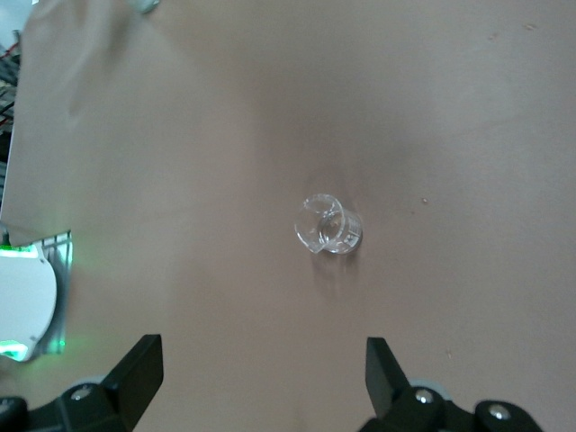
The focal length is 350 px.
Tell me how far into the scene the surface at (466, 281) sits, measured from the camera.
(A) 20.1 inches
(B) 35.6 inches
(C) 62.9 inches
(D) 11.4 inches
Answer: D
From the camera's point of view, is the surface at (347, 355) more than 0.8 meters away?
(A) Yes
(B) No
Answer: B
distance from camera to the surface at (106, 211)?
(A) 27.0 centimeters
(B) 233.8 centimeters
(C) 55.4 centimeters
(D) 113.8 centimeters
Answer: C
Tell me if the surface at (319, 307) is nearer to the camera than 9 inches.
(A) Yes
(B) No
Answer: B
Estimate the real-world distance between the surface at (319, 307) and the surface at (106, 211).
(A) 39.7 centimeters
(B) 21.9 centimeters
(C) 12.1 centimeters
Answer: A
